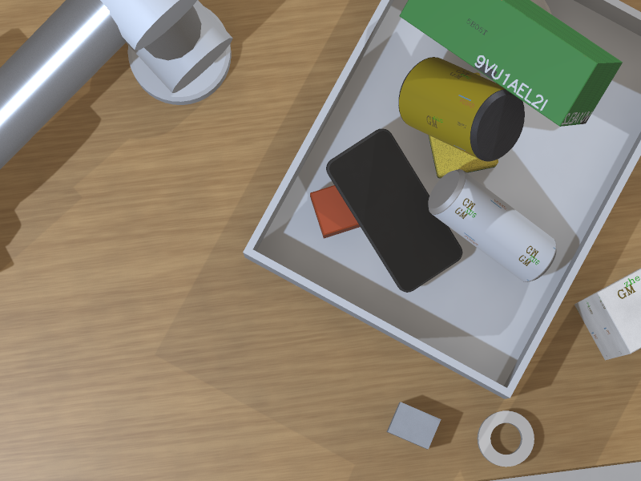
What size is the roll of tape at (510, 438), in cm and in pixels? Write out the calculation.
True span ≈ 5.6 cm
Edge pixels: (477, 438), (534, 438)
Span in pixels = 534 - 477 = 57 px
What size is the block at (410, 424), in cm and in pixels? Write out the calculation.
True span ≈ 4.3 cm
Edge pixels: (393, 417), (433, 434)
Span in pixels = √((433 - 393)² + (434 - 417)²) = 43 px
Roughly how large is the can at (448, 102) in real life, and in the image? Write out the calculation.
True span ≈ 12.7 cm
Edge pixels: (403, 81), (519, 136)
Span in pixels = √((519 - 403)² + (136 - 81)²) = 128 px
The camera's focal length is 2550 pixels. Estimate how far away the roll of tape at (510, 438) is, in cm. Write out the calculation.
Depth = focal length × true span / span in pixels = 2550 × 5.6 / 57 = 250.5 cm
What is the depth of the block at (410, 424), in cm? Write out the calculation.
Depth = focal length × true span / span in pixels = 2550 × 4.3 / 43 = 255.0 cm
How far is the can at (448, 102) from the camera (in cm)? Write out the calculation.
Depth = focal length × true span / span in pixels = 2550 × 12.7 / 128 = 253.0 cm
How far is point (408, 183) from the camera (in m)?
2.54
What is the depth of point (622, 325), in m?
2.37
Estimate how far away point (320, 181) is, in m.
2.60
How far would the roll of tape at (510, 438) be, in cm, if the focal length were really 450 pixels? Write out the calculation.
Depth = focal length × true span / span in pixels = 450 × 5.6 / 57 = 44.2 cm
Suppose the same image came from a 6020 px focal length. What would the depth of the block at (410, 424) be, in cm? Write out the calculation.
Depth = focal length × true span / span in pixels = 6020 × 4.3 / 43 = 602.0 cm
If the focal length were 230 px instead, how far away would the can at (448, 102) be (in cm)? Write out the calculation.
Depth = focal length × true span / span in pixels = 230 × 12.7 / 128 = 22.8 cm
